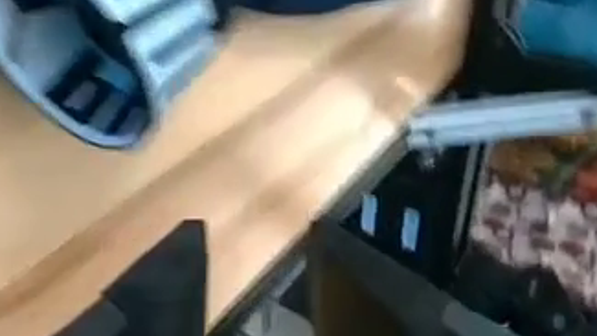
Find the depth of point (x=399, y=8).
~36.0 cm

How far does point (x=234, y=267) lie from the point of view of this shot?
~28.1 cm

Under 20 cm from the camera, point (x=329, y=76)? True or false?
False

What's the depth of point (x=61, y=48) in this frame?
~15.2 cm

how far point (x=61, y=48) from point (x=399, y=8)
~24.9 cm

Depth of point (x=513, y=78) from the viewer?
~48.6 cm

